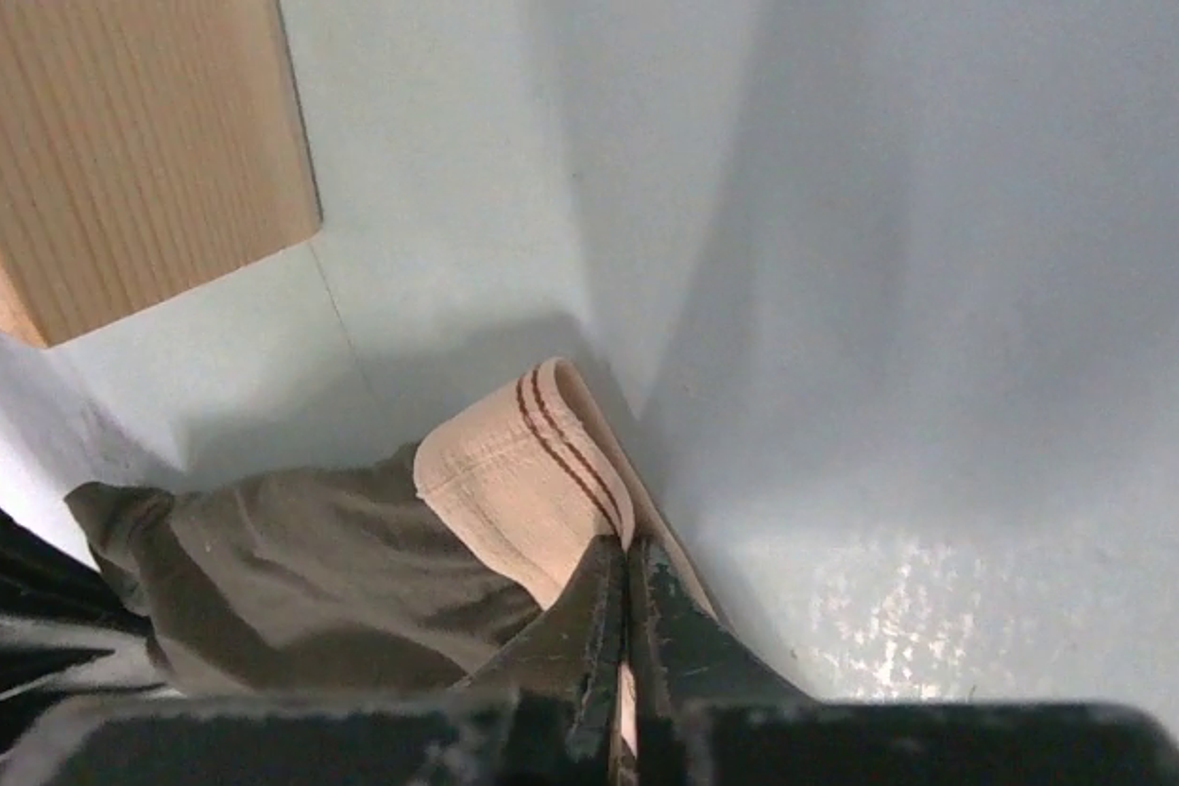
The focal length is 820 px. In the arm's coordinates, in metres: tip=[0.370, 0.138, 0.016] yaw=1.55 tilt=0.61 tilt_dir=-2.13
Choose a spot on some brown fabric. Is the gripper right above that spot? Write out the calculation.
Brown fabric: pixel (299, 575)
Spot straight below the gripper: (641, 537)
Gap right in the picture ≈ -0.097 m
Gap up in the picture ≈ -0.046 m
Picture right, in the arm's axes = (cos(yaw), sin(yaw)) = (cos(1.55), sin(1.55)) = (0.021, 1.000)
Picture up, in the arm's axes = (-sin(yaw), cos(yaw)) = (-1.000, 0.021)
Move = gap right × picture right + gap up × picture up = -0.097 × (0.021, 1.000) + (-0.046) × (-1.000, 0.021) = (0.044, -0.098) m
New position = tip + move = (0.370, 0.138) + (0.044, -0.098) = (0.414, 0.040) m
Distance to move = √(0.044² + (-0.098)²) = 0.107 m
Lined up (within 0.02 m)? 0.107 ≥ 0.02, so no
